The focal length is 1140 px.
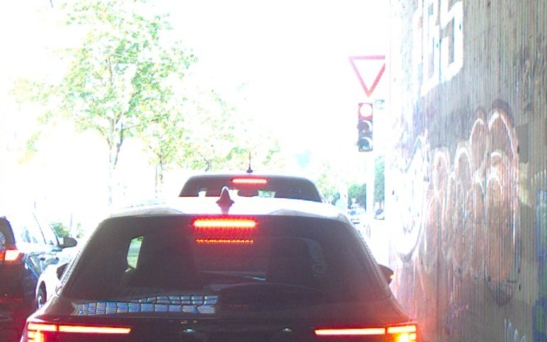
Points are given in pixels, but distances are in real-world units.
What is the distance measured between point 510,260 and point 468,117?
6.50 ft

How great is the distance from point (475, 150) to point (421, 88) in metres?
2.97

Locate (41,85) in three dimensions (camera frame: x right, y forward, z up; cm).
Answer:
(-1149, 5670, 404)

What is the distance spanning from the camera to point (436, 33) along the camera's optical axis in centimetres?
1223

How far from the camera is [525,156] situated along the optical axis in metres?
8.61

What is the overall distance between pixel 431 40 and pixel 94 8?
43.3 meters

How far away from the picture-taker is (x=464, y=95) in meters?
10.9

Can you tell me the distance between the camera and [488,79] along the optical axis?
390 inches

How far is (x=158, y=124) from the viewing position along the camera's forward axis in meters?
59.5

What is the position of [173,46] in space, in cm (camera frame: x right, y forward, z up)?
(-502, 5742, 595)

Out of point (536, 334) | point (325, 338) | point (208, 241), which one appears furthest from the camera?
point (536, 334)

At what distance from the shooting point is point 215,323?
13.8ft

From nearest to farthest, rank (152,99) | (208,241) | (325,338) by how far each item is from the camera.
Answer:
(325,338), (208,241), (152,99)

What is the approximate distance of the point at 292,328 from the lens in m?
4.22

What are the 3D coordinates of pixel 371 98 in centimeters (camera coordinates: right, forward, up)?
(168, 1974, 119)

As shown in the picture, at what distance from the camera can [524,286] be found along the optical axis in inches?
338

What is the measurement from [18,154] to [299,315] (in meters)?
59.0

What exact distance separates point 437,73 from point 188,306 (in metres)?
8.19

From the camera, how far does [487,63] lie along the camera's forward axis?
9.91 meters

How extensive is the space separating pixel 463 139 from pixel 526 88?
2.36m

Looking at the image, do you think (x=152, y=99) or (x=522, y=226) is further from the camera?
(x=152, y=99)

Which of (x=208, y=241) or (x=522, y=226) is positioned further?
(x=522, y=226)
